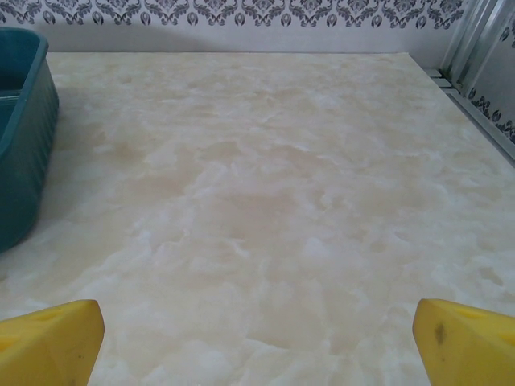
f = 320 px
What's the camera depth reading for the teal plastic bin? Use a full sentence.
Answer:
As far as I can tell, the teal plastic bin is 21 centimeters from the camera.
